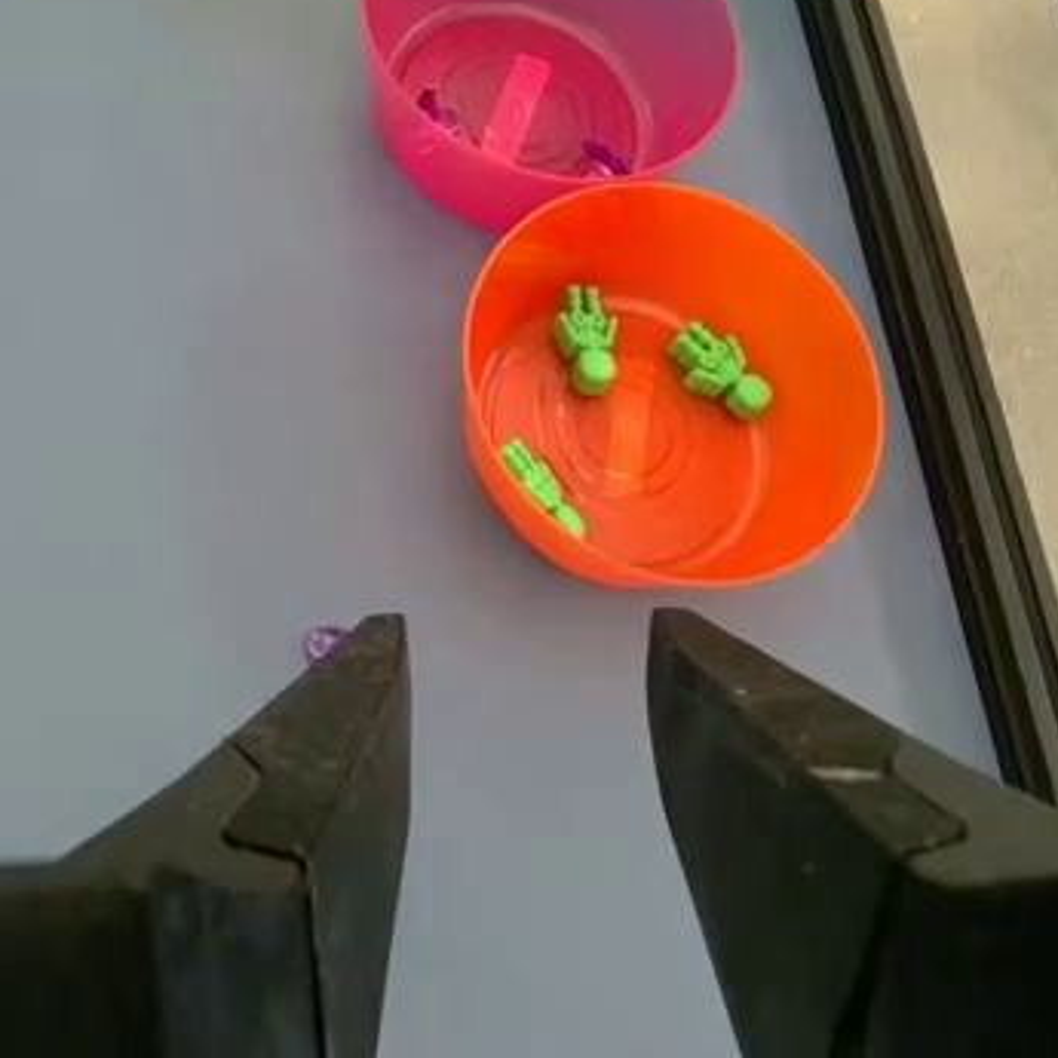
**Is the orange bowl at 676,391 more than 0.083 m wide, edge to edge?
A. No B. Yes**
B.

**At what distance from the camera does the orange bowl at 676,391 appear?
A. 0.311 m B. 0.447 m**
A.

